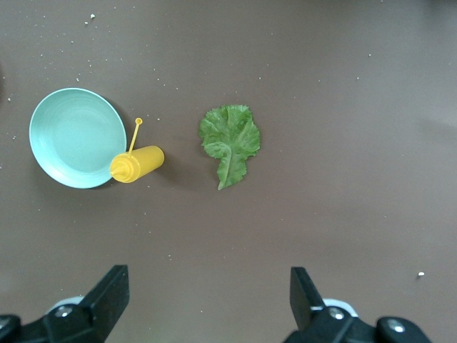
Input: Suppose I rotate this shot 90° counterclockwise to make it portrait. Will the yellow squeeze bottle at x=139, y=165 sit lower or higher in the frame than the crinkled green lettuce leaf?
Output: Lower.
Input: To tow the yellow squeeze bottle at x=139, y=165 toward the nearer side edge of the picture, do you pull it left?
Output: Yes.
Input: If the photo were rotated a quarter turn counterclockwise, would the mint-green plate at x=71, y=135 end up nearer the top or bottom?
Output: Bottom.
